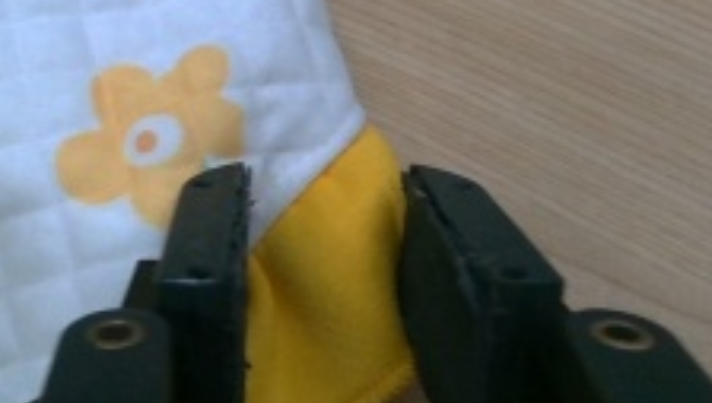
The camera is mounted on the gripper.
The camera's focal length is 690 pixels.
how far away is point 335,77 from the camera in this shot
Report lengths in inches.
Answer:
4.1 inches
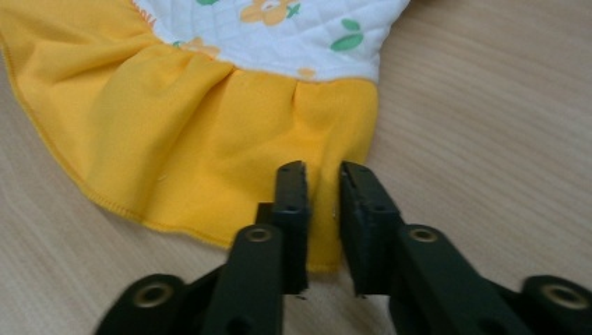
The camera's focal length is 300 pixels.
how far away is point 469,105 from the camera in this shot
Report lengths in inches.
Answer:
5.2 inches
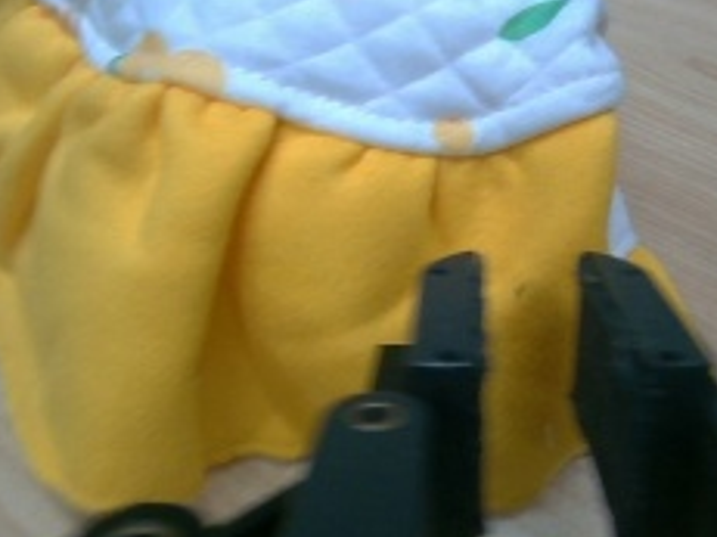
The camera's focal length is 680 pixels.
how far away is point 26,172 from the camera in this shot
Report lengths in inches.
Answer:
6.2 inches
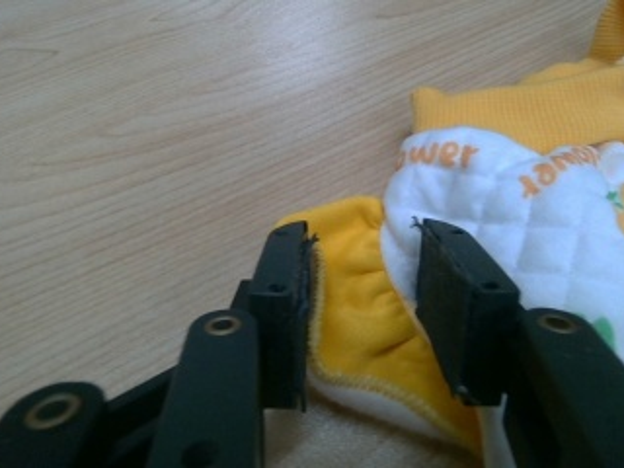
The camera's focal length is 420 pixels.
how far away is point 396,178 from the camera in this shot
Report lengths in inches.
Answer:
4.1 inches
